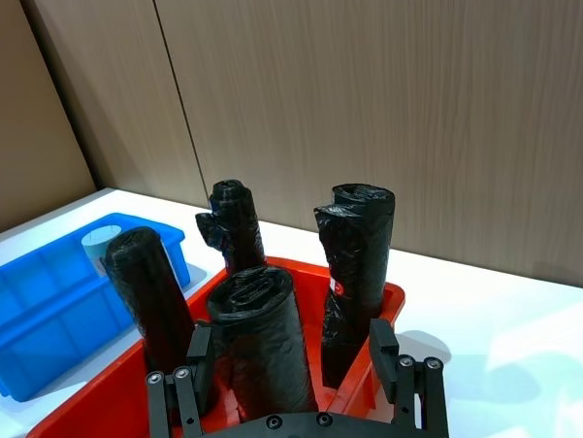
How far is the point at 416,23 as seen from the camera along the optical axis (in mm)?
365

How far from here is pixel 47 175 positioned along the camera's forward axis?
0.835 metres

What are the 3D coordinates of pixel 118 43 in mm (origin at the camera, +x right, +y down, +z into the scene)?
(-299, -305, 647)

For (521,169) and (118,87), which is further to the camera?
(118,87)

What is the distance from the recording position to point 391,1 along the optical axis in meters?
0.369

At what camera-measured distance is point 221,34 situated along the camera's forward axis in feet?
1.675

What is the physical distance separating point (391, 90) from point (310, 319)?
25.5 cm

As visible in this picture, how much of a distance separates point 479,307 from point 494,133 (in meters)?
0.173

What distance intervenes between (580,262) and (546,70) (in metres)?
0.191

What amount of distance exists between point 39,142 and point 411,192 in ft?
2.578

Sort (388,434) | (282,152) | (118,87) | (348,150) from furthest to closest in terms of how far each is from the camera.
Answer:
1. (118,87)
2. (282,152)
3. (348,150)
4. (388,434)

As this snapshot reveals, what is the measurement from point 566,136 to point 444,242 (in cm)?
16.8

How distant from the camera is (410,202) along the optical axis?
18.09 inches

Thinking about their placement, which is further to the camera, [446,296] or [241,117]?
[241,117]

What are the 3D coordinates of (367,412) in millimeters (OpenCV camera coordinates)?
(57, 145, 289)

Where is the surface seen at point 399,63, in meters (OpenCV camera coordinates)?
(0.111, -0.160, 0.392)

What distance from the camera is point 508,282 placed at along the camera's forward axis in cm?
41.5

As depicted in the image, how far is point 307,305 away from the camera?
0.382 metres

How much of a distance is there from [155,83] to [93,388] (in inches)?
20.42

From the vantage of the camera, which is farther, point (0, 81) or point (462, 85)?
point (0, 81)

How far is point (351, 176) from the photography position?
49.2cm

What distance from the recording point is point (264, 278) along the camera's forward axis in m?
0.202

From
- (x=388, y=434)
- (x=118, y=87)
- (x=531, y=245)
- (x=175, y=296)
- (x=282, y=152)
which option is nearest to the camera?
(x=388, y=434)
